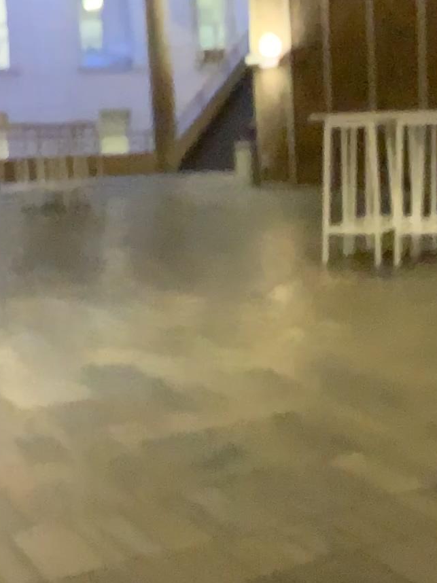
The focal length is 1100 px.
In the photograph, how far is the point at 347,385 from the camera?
15.6ft

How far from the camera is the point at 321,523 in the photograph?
3248mm

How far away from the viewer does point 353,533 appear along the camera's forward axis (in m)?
3.15

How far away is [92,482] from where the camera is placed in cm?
376

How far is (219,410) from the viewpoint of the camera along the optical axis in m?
4.51
